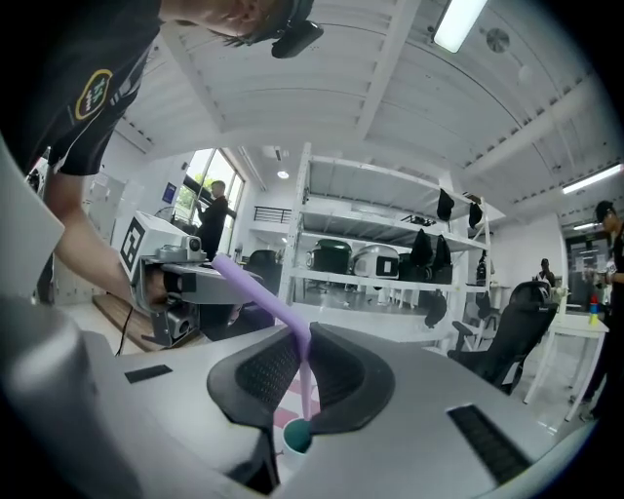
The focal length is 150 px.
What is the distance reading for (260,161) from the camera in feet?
17.37

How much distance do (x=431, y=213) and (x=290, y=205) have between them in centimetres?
557.9

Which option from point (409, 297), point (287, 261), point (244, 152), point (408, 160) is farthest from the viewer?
point (244, 152)

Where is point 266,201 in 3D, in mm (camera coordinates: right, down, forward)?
(-2082, -2170, 6377)

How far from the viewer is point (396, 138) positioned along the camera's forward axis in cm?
158.2

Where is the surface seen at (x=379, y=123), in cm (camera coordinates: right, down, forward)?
(84.2, -156.9, 141.0)

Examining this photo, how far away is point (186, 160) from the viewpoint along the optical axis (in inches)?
102.04

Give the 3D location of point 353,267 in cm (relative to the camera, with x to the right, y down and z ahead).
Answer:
(32.8, 15.1, 114.5)

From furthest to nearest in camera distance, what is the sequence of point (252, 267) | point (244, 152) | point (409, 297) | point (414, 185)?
point (244, 152)
point (409, 297)
point (252, 267)
point (414, 185)

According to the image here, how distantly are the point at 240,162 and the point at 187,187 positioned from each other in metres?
2.54

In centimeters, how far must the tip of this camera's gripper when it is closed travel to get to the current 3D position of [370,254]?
101.9

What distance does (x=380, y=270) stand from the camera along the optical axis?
100.1 centimetres

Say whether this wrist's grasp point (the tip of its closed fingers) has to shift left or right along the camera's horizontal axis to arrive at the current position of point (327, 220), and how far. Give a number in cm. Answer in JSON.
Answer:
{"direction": "right", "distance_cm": 12.1}

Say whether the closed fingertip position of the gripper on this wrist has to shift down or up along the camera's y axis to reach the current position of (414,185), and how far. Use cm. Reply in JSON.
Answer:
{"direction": "up", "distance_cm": 59.3}

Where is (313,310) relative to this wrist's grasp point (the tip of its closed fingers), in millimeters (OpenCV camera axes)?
(18, 516, 1189)

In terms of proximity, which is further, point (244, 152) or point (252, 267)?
point (244, 152)

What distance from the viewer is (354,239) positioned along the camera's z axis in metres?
1.55

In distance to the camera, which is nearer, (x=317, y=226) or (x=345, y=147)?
(x=317, y=226)

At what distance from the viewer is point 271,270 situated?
4.475ft

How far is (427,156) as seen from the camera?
1593 mm

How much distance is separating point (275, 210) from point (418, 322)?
634.2 cm

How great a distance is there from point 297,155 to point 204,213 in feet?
14.68

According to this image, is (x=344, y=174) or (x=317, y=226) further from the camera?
(x=317, y=226)

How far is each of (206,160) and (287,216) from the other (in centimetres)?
377.5

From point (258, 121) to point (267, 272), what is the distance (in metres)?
1.97

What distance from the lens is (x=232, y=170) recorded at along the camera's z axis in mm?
4998

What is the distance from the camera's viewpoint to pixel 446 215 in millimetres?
960
